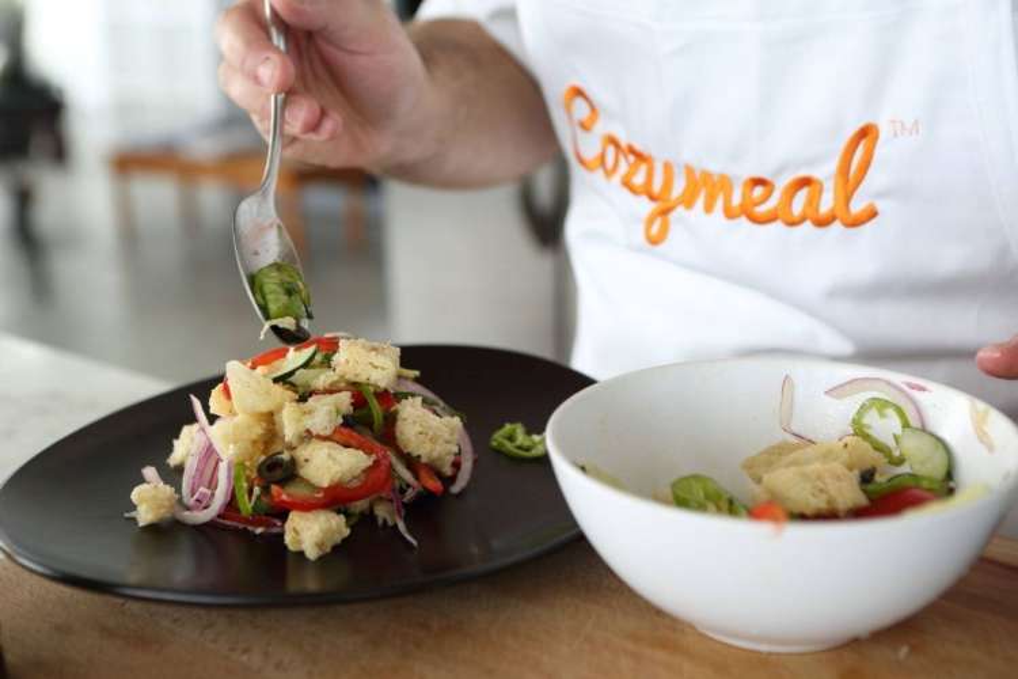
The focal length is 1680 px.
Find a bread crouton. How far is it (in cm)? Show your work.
Location: (813, 455)
Endpoints: (743, 462), (878, 452)
Size in the image = √((878 - 743)² + (462 - 452)²) = 135 px
Actual size ≈ 5.7 cm
Distance from the camera = focal length · actual size / size in the image = 1680 · 5.7 / 135 = 70.9 cm
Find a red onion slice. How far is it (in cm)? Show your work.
Location: (462, 437)
Endpoints: (413, 380), (468, 481)
Size in the image = √((468 - 413)² + (481 - 380)²) = 115 px
Actual size ≈ 5.7 cm
Distance from the camera = focal length · actual size / size in the image = 1680 · 5.7 / 115 = 83.3 cm
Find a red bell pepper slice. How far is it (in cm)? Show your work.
Location: (338, 490)
Endpoints: (274, 505), (391, 475)
Size in the image = √((391 - 274)² + (505 - 475)²) = 121 px
Actual size ≈ 5.5 cm
Distance from the camera = focal length · actual size / size in the image = 1680 · 5.5 / 121 = 76.4 cm
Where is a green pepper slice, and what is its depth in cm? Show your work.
Location: (904, 484)
Endpoints: (859, 486), (949, 484)
Size in the image = √((949 - 859)² + (486 - 484)²) = 90 px
Actual size ≈ 3.6 cm
Distance from the camera = focal length · actual size / size in the image = 1680 · 3.6 / 90 = 67.2 cm
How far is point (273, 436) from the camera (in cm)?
80.2
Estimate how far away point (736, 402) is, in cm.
74.1
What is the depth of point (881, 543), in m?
0.600
